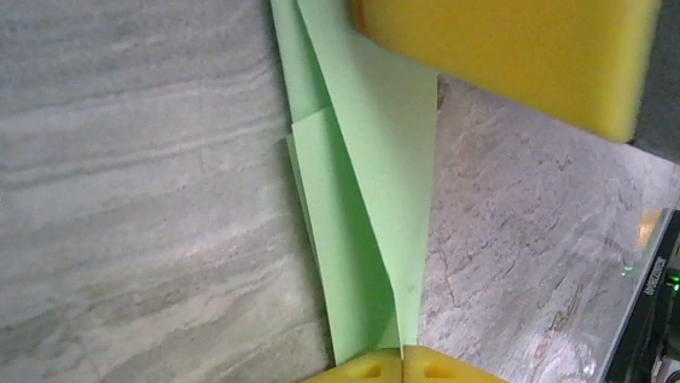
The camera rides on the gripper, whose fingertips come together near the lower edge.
Question: How far is the green paper located at (382, 93) from the end of the gripper fingers?
Answer: 5.4 cm

